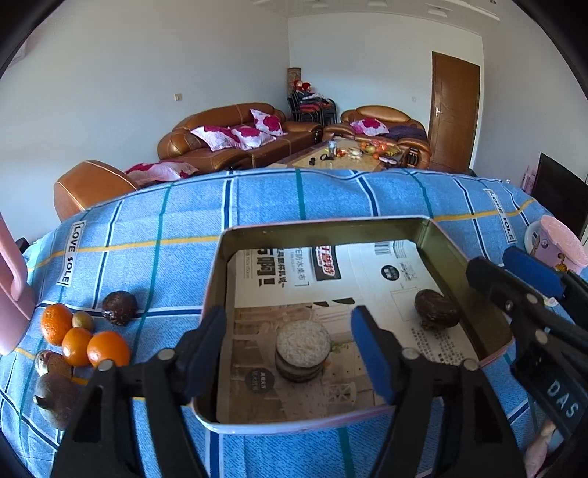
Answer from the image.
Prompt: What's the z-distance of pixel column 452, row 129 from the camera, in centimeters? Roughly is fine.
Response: Pixel column 452, row 129 sits about 267 centimeters away.

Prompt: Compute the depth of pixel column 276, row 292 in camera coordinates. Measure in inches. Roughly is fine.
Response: Approximately 7 inches.

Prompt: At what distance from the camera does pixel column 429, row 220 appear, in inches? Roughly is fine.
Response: Its depth is about 7 inches.

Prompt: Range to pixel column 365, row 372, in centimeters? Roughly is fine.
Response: Looks like 13 centimeters.

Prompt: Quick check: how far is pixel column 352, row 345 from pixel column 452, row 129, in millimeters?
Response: Around 4360 millimeters, point to point.

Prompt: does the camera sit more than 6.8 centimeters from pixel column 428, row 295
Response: yes

